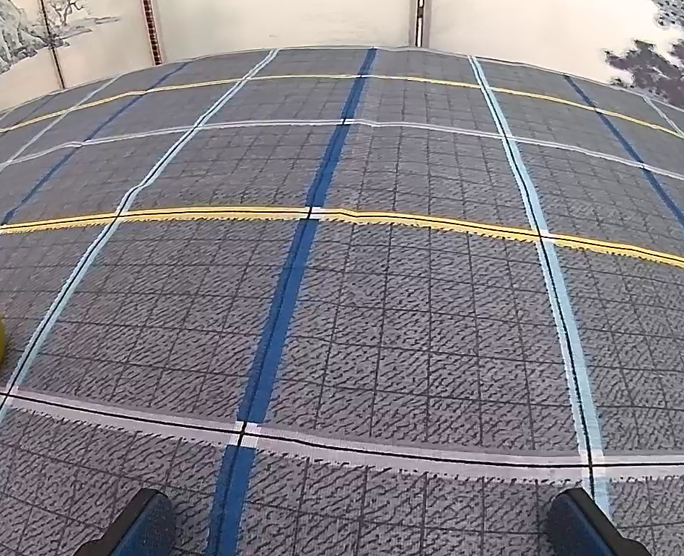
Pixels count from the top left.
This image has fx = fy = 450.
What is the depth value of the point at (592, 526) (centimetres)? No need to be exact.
7cm

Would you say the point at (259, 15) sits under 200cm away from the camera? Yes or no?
yes

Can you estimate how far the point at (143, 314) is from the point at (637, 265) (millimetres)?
212mm

